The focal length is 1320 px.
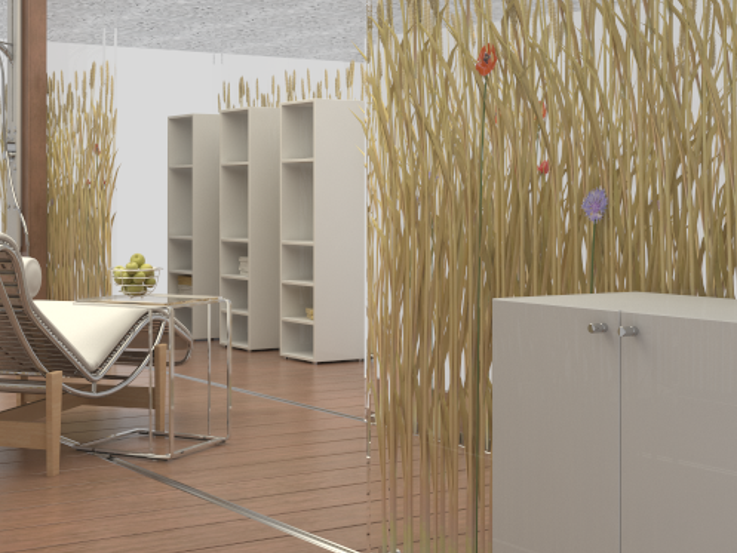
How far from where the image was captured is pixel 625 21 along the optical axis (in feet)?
8.36

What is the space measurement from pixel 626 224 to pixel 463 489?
0.76 metres

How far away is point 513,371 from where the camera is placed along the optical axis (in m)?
2.29

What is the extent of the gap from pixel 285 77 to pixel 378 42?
5.02 metres

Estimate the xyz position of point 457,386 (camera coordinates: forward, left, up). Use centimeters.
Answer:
(298, -19, -24)

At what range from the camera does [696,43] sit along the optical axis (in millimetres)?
2415

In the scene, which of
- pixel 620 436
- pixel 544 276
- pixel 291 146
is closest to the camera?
pixel 620 436

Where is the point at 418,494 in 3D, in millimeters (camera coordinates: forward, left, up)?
(3110, -113, -503)

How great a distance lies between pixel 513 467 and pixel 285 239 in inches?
211

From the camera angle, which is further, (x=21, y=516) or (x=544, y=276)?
(x=21, y=516)

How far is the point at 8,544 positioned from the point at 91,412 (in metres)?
2.17

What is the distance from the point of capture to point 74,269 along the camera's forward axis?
776cm

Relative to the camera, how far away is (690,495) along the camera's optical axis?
78.7 inches

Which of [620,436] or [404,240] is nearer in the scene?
[620,436]

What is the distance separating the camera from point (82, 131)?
763 cm

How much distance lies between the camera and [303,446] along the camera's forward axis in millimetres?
4872

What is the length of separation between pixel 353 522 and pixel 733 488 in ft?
6.34

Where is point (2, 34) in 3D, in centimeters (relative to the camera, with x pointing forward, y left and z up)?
(868, 249, 164)

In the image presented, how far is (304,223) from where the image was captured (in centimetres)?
765

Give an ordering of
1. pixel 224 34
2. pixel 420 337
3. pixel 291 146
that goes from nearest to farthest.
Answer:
pixel 420 337, pixel 291 146, pixel 224 34

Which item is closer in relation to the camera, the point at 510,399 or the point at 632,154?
the point at 510,399

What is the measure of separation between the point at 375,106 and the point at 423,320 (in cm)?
54

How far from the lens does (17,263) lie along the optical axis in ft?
13.3
